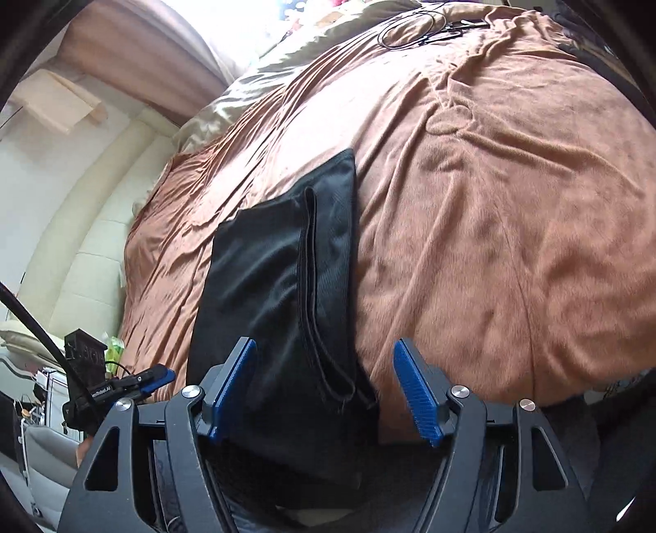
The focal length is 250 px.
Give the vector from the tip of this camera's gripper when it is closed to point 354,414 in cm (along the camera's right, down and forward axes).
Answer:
(1.7, 5.4, 1.7)

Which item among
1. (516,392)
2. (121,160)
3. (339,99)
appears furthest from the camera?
(121,160)

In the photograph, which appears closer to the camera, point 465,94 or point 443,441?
point 443,441

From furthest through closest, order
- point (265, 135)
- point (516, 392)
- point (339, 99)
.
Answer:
point (265, 135)
point (339, 99)
point (516, 392)

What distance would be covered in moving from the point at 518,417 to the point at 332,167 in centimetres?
26.1

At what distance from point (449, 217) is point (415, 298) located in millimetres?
62

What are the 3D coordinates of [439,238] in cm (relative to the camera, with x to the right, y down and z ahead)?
(7.7, -2.4, 16.0)

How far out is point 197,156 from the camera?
1.005m

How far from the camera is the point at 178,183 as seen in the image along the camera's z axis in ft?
3.141

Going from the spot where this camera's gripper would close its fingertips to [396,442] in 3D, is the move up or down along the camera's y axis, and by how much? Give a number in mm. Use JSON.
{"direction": "down", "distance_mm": 70}

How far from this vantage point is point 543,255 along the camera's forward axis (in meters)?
0.112

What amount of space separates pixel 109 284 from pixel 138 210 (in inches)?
15.90

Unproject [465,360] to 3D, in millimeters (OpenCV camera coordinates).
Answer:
(80, 49, 124)

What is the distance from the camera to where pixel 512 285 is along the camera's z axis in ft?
0.399

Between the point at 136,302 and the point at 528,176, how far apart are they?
1.152 m

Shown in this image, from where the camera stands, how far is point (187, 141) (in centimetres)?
109.7

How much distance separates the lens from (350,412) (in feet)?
0.483

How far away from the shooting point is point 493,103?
17.3cm

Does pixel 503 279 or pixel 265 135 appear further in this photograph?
pixel 265 135

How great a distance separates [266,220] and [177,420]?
25.0 cm

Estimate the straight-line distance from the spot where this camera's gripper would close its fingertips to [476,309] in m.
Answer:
0.090

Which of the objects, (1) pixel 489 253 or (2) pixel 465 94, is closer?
(1) pixel 489 253

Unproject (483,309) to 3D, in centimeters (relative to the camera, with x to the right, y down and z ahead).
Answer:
(9.3, 2.1, 12.9)

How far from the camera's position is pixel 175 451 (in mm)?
48

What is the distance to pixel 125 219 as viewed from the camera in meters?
1.066

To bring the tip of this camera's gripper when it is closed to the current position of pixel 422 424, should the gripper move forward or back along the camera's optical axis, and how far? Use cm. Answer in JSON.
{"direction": "back", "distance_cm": 5.3}

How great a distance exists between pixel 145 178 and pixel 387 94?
1562 millimetres
